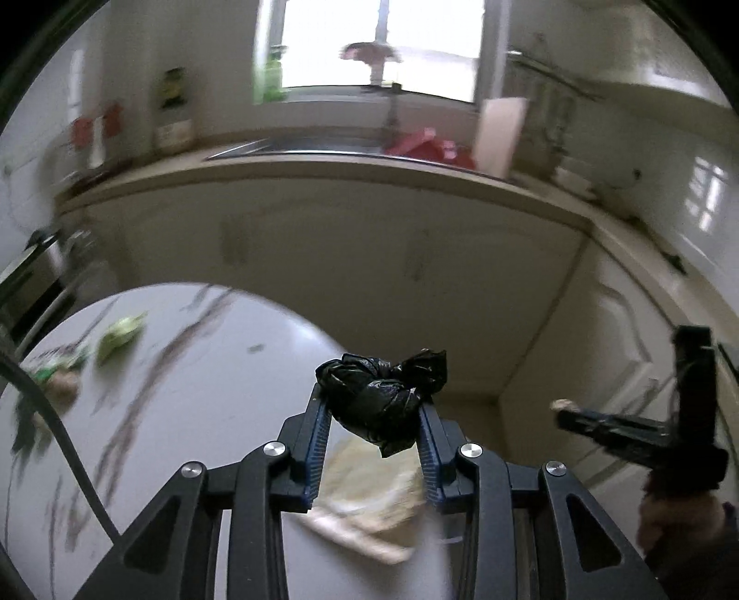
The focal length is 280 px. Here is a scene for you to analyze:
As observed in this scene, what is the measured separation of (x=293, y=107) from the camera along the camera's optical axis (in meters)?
0.883

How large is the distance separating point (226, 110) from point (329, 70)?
0.429m

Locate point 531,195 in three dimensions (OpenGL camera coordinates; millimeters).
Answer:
(355, 268, -540)

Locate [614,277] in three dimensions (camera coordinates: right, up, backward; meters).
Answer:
(0.516, 0.086, -0.461)

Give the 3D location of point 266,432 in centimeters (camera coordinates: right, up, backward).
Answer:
(-8.1, -9.1, -21.7)

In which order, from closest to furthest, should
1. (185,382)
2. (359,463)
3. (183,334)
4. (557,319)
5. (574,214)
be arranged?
(359,463)
(185,382)
(183,334)
(574,214)
(557,319)

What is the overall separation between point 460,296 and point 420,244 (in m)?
0.168

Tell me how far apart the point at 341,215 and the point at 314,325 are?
31.8 centimetres

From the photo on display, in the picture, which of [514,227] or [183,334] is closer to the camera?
[183,334]

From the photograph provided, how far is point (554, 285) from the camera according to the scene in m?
0.649

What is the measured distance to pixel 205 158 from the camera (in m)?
0.651

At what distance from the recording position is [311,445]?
3.21 inches

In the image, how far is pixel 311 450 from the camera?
0.079 meters

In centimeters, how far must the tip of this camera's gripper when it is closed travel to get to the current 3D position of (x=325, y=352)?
16.3

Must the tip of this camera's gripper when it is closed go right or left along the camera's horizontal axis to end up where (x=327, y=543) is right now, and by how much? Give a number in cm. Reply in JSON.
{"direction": "left", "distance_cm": 2.7}

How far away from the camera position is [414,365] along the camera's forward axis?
0.117m

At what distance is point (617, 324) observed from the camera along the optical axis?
1.478ft

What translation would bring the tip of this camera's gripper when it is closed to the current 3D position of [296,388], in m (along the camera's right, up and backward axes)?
(-0.063, -0.027, -0.122)

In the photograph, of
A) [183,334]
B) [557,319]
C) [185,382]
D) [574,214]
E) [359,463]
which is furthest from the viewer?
[557,319]

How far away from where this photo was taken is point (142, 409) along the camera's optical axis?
0.210 m

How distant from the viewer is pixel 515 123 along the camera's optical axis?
0.515 m

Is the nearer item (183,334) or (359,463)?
(359,463)

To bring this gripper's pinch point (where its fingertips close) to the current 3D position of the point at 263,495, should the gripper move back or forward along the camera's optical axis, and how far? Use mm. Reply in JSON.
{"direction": "back", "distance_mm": 72}

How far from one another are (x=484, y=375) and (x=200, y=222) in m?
0.908

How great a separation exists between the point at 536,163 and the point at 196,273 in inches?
46.08

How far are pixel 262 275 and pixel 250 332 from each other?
442 millimetres

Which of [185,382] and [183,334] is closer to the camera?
[185,382]
